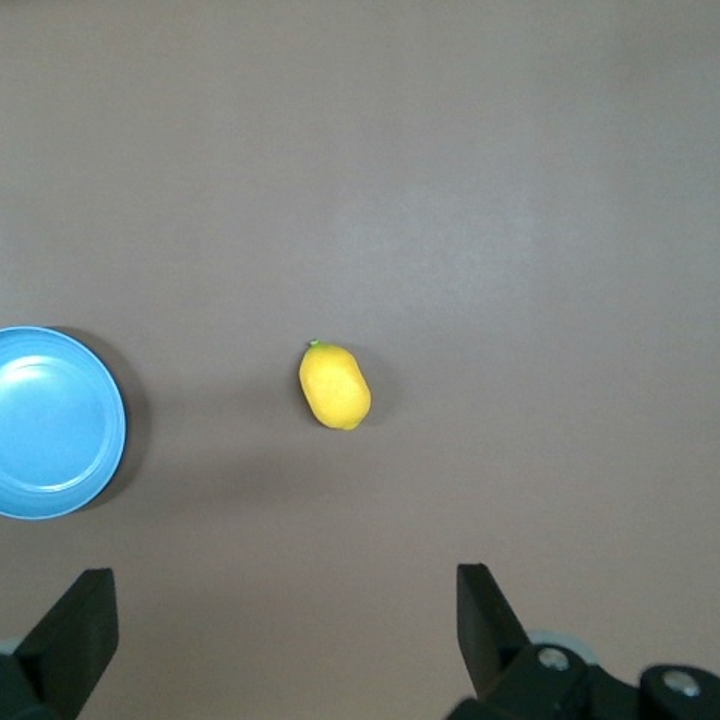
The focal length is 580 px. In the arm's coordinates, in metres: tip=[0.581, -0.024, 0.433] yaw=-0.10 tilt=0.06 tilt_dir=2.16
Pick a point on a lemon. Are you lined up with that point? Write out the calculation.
Lemon: pixel (330, 375)
Spot straight below the gripper: (326, 399)
Error right in the picture ≈ 0.004 m
Error up in the picture ≈ 0.021 m
Picture right, in the arm's axes = (cos(yaw), sin(yaw)) = (cos(-0.10), sin(-0.10)) = (0.995, -0.100)
Picture up, in the arm's axes = (-sin(yaw), cos(yaw)) = (0.100, 0.995)
Move = error right × picture right + error up × picture up = 0.004 × (0.995, -0.100) + 0.021 × (0.100, 0.995) = (0.006, 0.020) m
Target = tip + move = (0.581, -0.024) + (0.006, 0.020) = (0.587, -0.004) m
Distance to move = √(0.006² + 0.020²) = 0.021 m
Lined up (within 0.02 m)? 0.021 ≥ 0.02, so no
